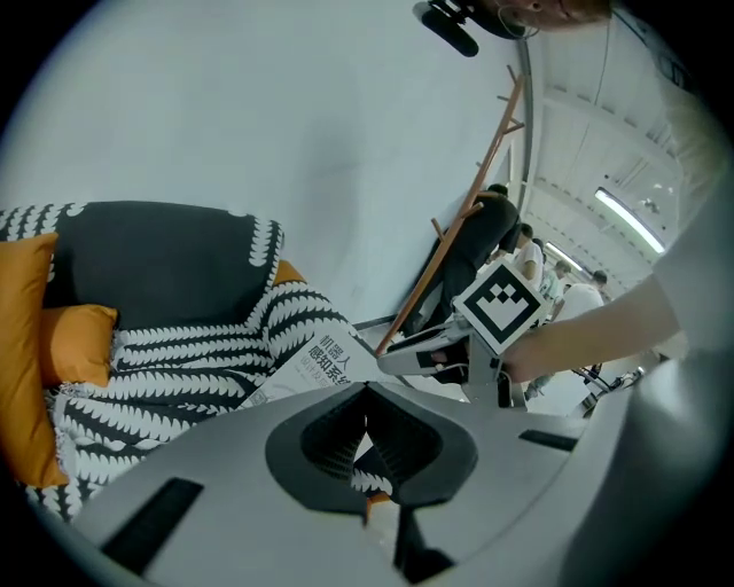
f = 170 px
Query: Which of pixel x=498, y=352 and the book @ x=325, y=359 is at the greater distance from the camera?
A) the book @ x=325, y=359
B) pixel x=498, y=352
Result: A
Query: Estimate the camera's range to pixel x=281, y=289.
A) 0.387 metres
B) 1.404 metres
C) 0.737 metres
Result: A
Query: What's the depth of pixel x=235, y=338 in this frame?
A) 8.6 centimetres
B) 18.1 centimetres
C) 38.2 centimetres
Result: C
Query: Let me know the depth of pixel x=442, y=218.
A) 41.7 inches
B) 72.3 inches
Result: A
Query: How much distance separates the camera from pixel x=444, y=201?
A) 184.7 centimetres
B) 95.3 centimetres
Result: B
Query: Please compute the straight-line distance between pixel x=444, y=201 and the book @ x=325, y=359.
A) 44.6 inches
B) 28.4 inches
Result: A
